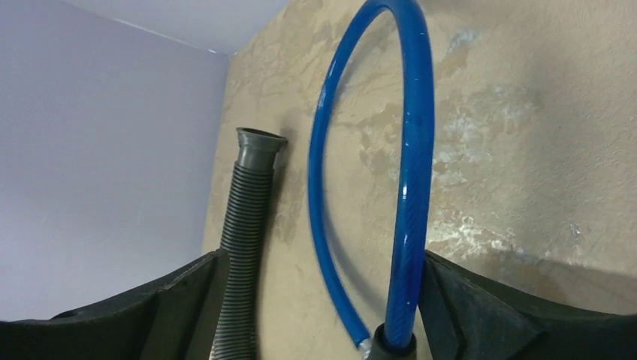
Looking at the image, is the tube @ <259, 142> situated on the gripper's left or right?
[a] right [b] left
b
Compute the depth of the tube @ <259, 142> in camera coordinates.
[a] 15.9 centimeters [b] 33.6 centimeters
b
